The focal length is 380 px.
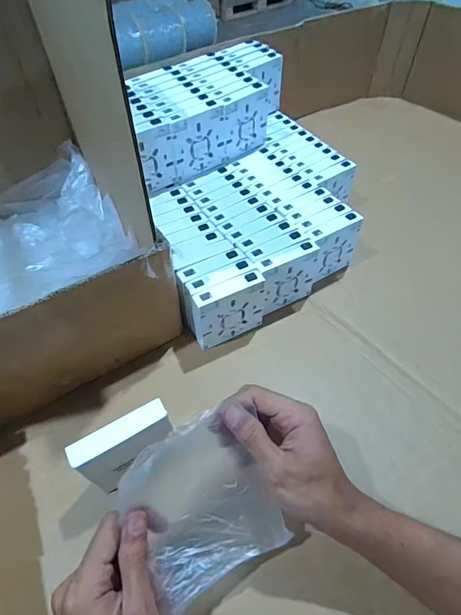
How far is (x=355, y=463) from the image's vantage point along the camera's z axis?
1.273ft

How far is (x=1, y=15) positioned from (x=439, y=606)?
69.8 cm

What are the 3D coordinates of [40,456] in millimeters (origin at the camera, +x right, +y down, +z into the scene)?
(-196, 154, 392)

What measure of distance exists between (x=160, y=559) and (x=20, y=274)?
1.184ft

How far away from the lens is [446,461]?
0.38m

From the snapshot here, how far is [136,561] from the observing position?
0.869ft

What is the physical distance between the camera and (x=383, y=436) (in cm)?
40.4

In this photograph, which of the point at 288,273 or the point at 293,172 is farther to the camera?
the point at 293,172

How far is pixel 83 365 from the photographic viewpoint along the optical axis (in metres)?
0.42

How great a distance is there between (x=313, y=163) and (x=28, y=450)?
0.54 meters

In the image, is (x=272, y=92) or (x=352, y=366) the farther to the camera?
(x=272, y=92)

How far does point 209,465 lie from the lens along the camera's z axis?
34.3 centimetres

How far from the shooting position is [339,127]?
0.82 meters

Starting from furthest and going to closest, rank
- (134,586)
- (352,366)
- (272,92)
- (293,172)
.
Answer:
1. (272,92)
2. (293,172)
3. (352,366)
4. (134,586)

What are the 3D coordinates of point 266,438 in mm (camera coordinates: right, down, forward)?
(27, 100, 291)

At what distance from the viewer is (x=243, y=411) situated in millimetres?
297

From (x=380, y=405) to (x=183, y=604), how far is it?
27.3 centimetres

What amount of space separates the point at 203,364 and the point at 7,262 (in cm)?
28.0

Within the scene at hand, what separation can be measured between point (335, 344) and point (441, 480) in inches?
6.93

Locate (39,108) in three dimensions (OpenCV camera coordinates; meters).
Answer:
(-0.251, -0.261, 0.500)

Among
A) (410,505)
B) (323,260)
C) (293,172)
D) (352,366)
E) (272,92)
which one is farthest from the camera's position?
(272,92)

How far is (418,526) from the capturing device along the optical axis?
0.928 feet

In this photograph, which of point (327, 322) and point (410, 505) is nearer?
point (410, 505)
